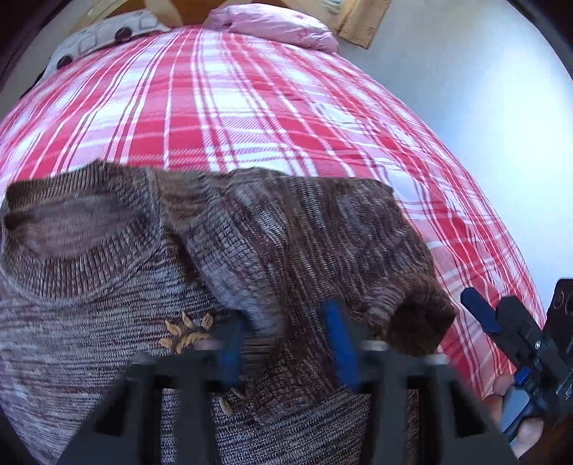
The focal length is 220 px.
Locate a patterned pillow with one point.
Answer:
(107,36)

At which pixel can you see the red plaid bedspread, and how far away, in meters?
[250,118], 0.224 meters

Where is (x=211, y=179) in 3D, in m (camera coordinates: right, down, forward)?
(-0.053, -0.046, 0.140)

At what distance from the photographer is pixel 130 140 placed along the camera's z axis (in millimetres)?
156

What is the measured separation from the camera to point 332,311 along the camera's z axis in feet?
0.350

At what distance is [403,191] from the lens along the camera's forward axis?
23.7 centimetres

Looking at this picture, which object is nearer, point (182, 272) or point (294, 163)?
point (182, 272)

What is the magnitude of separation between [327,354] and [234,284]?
6.5cm

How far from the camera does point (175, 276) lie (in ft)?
0.367

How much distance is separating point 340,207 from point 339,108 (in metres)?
0.275

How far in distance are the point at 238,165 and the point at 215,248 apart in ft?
0.321

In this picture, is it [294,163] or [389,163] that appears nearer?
[294,163]

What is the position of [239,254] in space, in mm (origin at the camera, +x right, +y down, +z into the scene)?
(-24, 4, 109)

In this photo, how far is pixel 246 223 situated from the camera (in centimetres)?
11.6

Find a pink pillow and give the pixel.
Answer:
[271,25]

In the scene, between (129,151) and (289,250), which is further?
(129,151)

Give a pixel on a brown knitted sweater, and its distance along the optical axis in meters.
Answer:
(107, 304), 0.092 meters

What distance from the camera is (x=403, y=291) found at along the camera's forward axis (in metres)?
0.125

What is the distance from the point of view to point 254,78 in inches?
11.67

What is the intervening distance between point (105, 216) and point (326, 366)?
6.61 inches

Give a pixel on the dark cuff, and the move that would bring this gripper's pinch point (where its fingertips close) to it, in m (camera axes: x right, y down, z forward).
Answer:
(415, 322), offset (0.088, 0.018, -0.003)

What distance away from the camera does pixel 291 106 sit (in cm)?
26.8
